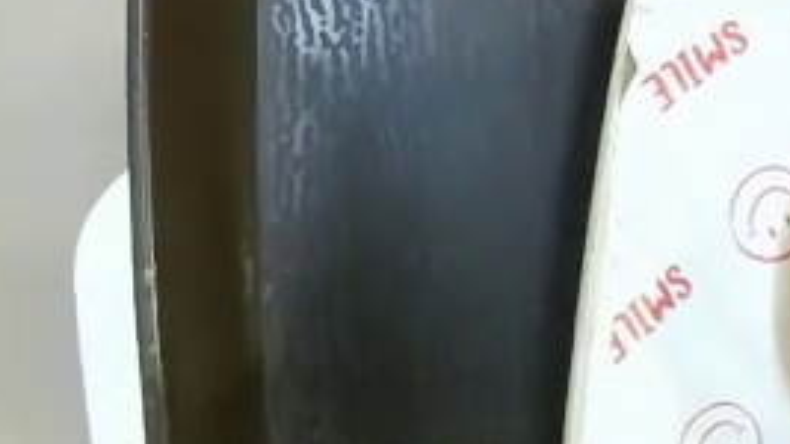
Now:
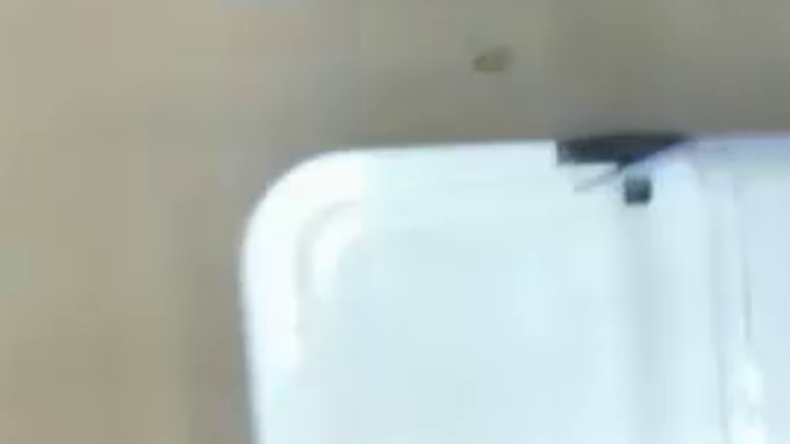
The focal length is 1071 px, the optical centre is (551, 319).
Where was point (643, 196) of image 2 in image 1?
hidden
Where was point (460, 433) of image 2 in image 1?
out of view
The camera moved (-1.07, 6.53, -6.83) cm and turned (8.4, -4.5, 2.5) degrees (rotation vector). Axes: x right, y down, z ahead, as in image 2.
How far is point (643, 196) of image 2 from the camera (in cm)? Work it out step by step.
In image 1: hidden, so can't triangulate
Depth ≈ 40.8 cm
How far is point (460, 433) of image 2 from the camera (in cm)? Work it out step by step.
In image 1: out of view, so can't triangulate
Depth ≈ 44.6 cm
